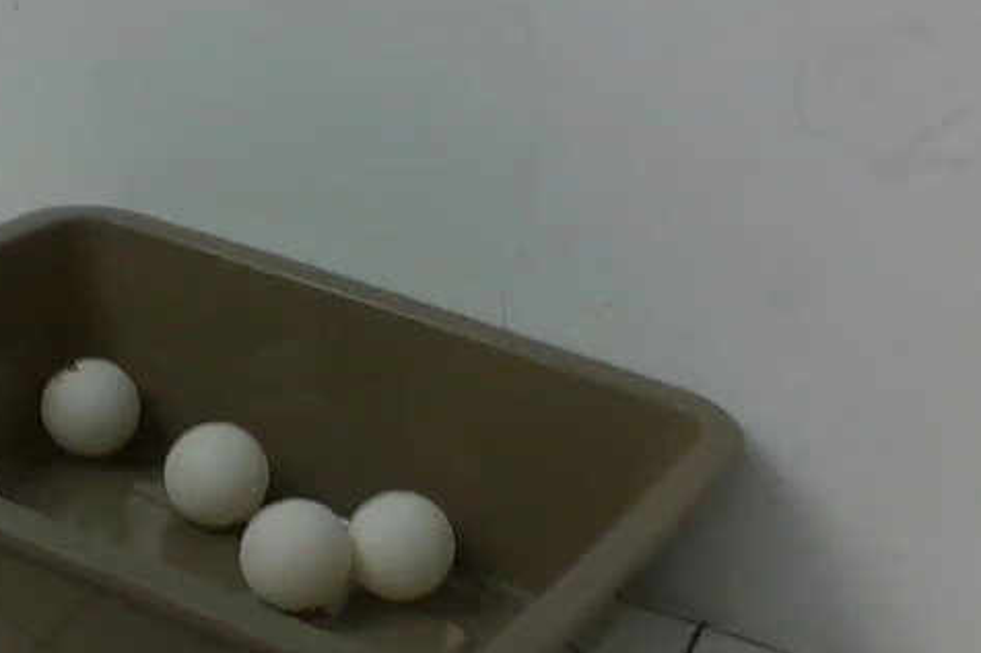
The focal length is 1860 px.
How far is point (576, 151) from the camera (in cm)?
65.3
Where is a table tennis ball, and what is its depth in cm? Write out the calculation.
Pixel: (400, 530)
Edges: (395, 491), (413, 601)
Size in pixels = sqrt((413 - 395)**2 + (601 - 491)**2) = 111 px
Physical size ~ 4.0 cm
Depth = focal length * physical size / size in pixels = 1860 * 4.0 / 111 = 67.0 cm
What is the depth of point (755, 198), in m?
0.625
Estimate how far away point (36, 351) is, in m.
0.758
